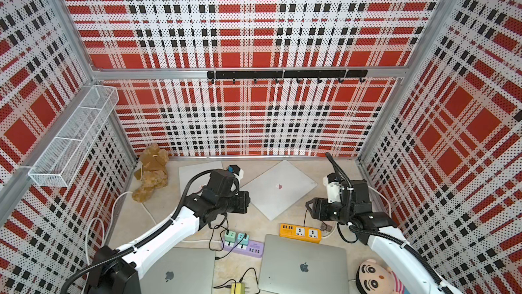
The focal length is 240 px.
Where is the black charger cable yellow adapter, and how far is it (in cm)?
(238, 289), 81.1 cm
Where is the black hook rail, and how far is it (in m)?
(277, 74), 0.906 m
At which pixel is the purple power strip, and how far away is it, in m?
(254, 248), 0.893 m
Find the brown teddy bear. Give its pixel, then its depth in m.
(152, 173), 0.971 m
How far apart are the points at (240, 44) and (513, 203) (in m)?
0.891
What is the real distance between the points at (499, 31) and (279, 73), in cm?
58.7
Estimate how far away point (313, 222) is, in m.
1.007
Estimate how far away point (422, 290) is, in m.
0.439
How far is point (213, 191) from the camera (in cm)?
62.4
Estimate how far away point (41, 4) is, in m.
0.703
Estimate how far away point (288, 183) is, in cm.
112.0
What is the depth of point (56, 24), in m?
0.759
